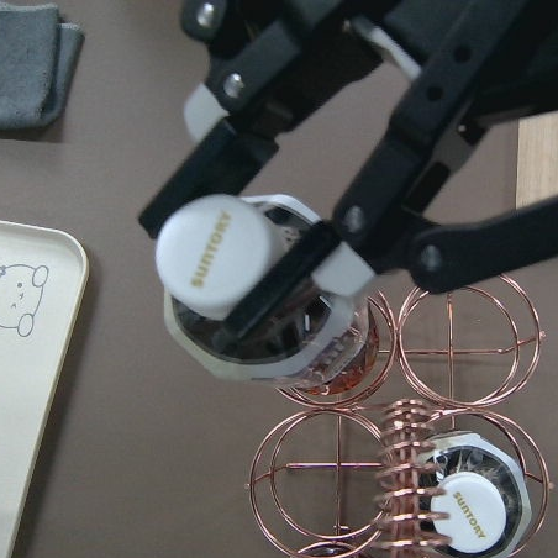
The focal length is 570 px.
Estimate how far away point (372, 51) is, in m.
0.16
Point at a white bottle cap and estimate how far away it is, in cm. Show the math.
Position in the image: (217, 246)
Opposite edges: (171, 294), (254, 206)
Size in pixels = sqrt((254 - 171)**2 + (294 - 206)**2) = 121 px
Actual size ~ 3.6 cm
Depth = focal length * actual size / size in pixels = 570 * 3.6 / 121 = 17.0 cm
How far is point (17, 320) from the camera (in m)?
0.46
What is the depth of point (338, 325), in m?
0.21
